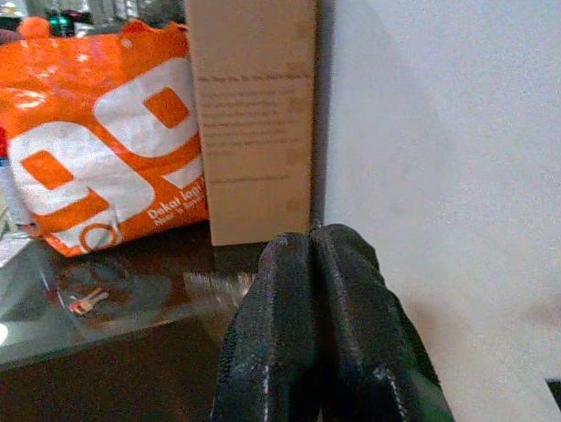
Identify whichever of the spot at pixel 462,82 and the spot at pixel 204,57 lies farther from the camera.
spot at pixel 204,57
Identify whichever of the spot at pixel 68,223 and the spot at pixel 517,5 lies farther from the camera.
spot at pixel 68,223
Identify whichever of the spot at pixel 212,166 and the spot at pixel 490,260 lies farther from the camera.
spot at pixel 212,166
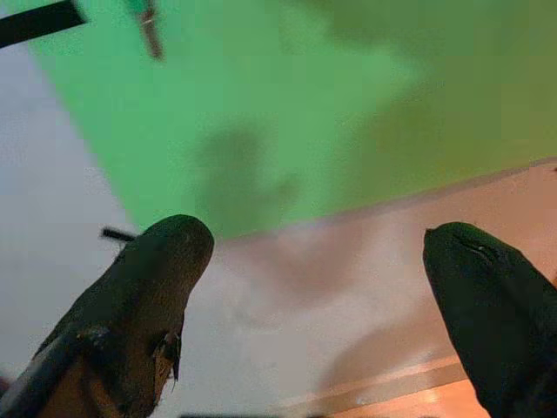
Identify whichever of the spot at pixel 364,386 and the spot at pixel 306,50 lies farther from the camera.
spot at pixel 364,386
Identify whichever of the spot at pixel 67,198 and the spot at pixel 154,57 lies farther from the camera.
spot at pixel 67,198
Identify whichever of the spot at pixel 361,128 and the spot at pixel 474,366 lies farther from the camera.
spot at pixel 361,128
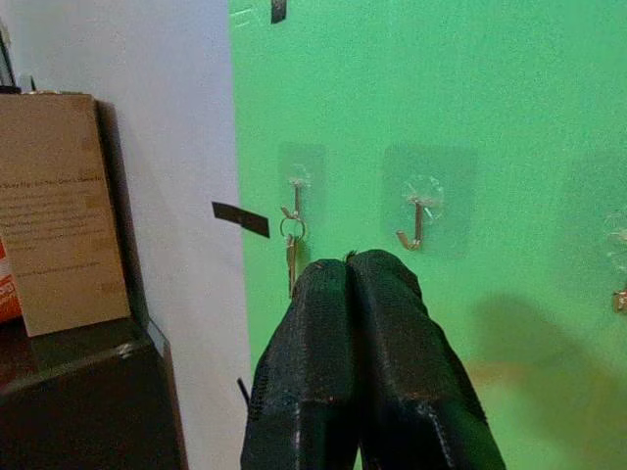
Identify whichever of the spot at pixel 120,111 and the spot at pixel 576,380 lies farther from the camera.
spot at pixel 120,111
Identify whichever of the spot at pixel 484,87 and the spot at pixel 24,340 lies farther from the camera.
spot at pixel 24,340
Identify whichever of the spot at pixel 400,132 and the spot at pixel 315,180 lies farther from the camera.
spot at pixel 315,180
